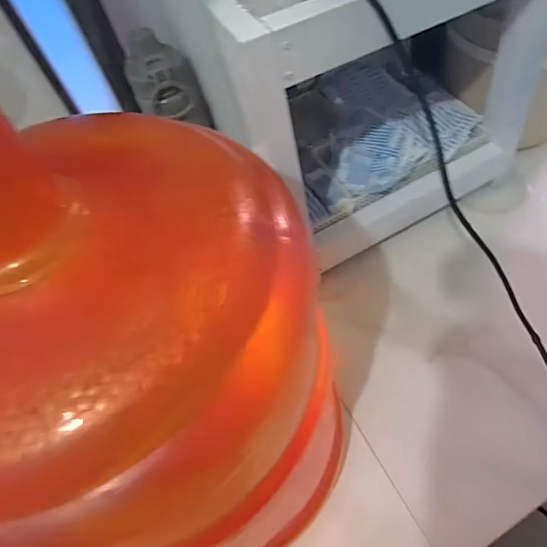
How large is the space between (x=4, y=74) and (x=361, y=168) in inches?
17.26

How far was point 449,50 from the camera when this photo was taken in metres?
0.663

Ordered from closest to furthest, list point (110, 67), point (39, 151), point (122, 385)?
point (122, 385)
point (39, 151)
point (110, 67)

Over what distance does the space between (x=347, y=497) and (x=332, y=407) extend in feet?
0.322

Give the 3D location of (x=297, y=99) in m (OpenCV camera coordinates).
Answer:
(0.042, -0.276, 0.716)

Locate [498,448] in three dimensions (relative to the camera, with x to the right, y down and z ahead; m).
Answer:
(0.274, 0.211, 0.535)

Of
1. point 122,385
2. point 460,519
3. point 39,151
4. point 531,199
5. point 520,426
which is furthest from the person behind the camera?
point 531,199

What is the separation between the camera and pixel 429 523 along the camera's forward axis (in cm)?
46.2

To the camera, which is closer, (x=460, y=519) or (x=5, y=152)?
(x=5, y=152)

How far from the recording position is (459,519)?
0.464 m

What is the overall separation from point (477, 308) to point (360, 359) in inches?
6.60

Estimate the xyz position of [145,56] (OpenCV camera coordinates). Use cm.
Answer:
(-14.3, -25.1, 54.0)

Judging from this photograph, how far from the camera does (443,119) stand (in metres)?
0.621

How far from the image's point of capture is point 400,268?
0.620 m

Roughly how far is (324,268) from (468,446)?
28.7cm

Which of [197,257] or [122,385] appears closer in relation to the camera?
[122,385]

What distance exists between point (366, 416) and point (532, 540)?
1.001m

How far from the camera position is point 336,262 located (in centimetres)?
60.7

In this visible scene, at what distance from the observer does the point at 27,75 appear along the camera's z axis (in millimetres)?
560

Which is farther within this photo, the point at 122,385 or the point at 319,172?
the point at 319,172

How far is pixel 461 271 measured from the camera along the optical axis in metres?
0.583

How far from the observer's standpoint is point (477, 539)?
0.453 metres

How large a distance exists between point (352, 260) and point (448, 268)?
13.1cm
